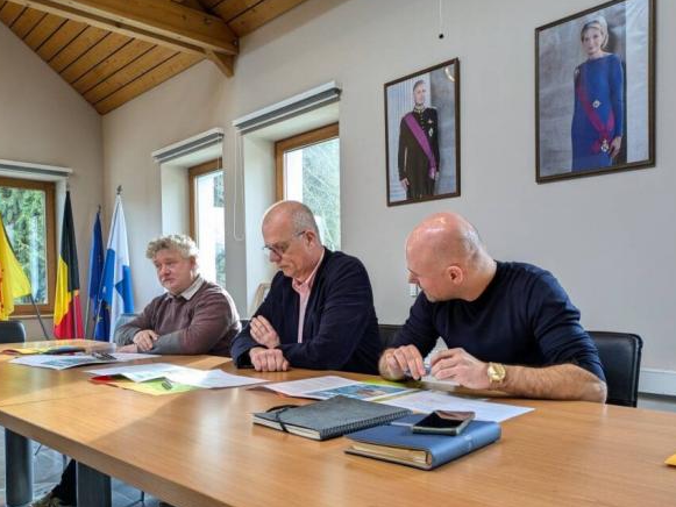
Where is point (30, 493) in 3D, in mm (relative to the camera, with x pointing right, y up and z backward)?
(-1182, -924, -2261)

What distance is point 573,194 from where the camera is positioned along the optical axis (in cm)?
241

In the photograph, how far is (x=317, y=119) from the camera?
3.71m

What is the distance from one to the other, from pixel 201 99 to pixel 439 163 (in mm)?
2299

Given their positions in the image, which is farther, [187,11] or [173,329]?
[187,11]

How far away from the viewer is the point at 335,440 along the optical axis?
3.14ft

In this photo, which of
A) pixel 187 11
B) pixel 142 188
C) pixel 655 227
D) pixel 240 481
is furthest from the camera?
pixel 142 188

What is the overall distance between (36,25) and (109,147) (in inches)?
46.3

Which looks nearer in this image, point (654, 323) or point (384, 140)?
point (654, 323)

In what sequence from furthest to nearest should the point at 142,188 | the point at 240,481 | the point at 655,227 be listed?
the point at 142,188 → the point at 655,227 → the point at 240,481

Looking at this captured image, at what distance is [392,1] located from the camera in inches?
123

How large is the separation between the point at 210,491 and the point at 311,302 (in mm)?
1275

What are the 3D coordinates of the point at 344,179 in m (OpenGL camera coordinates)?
(0.04, 0.42, -3.40)

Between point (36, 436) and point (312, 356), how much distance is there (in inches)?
31.6

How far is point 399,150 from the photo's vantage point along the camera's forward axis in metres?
3.06

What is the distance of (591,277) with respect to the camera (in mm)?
2366

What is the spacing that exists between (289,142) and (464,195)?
5.59 feet

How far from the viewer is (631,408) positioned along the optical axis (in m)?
1.16

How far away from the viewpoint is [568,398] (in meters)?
1.25

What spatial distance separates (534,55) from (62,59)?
419 centimetres

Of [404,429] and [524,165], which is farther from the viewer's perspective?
[524,165]

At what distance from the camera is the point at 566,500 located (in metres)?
0.68

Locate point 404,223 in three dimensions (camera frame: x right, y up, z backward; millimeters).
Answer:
(338, 152, -3066)
